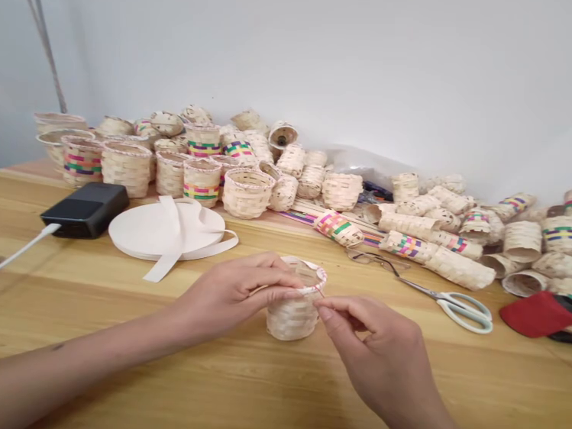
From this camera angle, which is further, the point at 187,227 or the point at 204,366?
the point at 187,227

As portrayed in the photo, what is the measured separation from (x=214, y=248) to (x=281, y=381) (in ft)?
0.802

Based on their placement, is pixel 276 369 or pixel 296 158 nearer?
pixel 276 369

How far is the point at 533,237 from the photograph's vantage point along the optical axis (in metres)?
0.444

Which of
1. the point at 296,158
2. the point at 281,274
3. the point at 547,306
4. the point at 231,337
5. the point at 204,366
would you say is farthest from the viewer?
the point at 296,158

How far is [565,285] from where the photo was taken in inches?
14.48

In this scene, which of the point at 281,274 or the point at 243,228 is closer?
the point at 281,274

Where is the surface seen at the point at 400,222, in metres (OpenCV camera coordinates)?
(0.240, 0.022, 0.487)

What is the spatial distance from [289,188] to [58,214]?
1.212 ft

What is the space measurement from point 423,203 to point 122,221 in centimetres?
58.2

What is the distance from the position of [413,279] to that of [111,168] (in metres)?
0.588

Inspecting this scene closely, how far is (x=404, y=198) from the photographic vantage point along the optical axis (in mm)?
606

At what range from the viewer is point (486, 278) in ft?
1.291

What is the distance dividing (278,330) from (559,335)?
483 mm

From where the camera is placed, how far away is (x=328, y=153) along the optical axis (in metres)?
0.741

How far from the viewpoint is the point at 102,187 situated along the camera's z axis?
1.425 ft

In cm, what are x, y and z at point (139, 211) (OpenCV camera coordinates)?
(-23.8, -0.4, 41.9)

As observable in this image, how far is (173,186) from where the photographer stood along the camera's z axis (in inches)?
19.41

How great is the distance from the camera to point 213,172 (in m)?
0.448

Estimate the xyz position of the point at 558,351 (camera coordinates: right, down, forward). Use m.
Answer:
(0.431, 0.288, 0.324)

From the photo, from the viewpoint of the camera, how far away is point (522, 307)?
13.60 inches

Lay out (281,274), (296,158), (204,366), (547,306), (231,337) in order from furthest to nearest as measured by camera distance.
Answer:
(296,158), (547,306), (231,337), (204,366), (281,274)

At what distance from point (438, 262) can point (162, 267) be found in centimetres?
46.3
